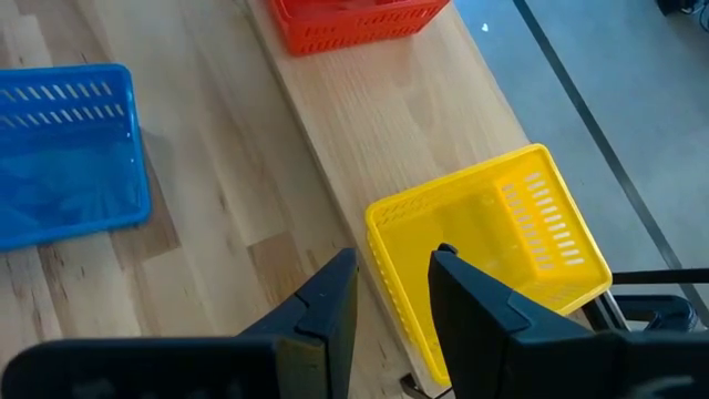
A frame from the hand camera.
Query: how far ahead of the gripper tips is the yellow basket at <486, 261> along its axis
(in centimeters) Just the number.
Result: 16.7
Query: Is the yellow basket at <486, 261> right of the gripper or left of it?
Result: right
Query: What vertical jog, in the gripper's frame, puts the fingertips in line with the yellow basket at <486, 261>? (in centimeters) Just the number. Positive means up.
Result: -9.7
